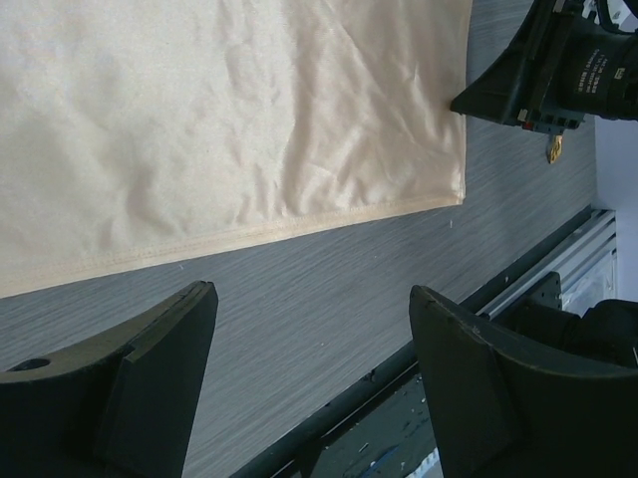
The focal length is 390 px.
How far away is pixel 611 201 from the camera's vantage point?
0.66 m

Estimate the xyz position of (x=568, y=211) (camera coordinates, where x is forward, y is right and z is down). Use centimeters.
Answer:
(57.2, 36.7, -4.4)

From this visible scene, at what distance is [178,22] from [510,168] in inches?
15.66

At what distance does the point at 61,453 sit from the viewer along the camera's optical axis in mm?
63

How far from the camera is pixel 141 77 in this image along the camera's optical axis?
0.24 metres

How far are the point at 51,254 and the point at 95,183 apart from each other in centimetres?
4.8

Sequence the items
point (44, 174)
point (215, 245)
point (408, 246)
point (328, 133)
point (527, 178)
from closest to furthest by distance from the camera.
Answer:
point (44, 174) < point (215, 245) < point (328, 133) < point (408, 246) < point (527, 178)

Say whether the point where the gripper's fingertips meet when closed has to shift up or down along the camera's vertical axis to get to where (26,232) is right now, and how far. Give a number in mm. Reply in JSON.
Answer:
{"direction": "up", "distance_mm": 23}

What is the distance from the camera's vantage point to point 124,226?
244 mm

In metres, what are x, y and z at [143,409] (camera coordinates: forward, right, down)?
(0.086, -0.039, 0.038)

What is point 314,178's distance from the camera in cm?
31.8

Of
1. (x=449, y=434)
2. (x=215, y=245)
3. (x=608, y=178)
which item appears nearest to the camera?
(x=449, y=434)

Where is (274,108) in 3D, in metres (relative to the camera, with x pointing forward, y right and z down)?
(0.291, -0.034, -0.099)

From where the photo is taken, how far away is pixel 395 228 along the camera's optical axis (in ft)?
1.24

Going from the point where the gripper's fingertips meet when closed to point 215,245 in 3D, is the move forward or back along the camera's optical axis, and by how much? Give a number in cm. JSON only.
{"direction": "forward", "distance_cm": 13.0}

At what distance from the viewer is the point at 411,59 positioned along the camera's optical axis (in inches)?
14.19

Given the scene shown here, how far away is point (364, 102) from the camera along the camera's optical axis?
33.7 centimetres

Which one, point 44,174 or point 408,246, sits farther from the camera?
point 408,246

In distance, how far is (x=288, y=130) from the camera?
0.983 ft

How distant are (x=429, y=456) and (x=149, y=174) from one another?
0.43 m

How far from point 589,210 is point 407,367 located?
0.46 m

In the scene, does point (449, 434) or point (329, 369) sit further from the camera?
point (329, 369)

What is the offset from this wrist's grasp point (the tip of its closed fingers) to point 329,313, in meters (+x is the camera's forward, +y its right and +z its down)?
(0.196, 0.012, 0.045)

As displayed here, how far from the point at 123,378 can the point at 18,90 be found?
208 mm

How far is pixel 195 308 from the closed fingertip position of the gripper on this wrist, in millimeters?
44

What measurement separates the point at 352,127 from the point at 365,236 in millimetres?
96

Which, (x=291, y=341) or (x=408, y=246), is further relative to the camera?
(x=408, y=246)
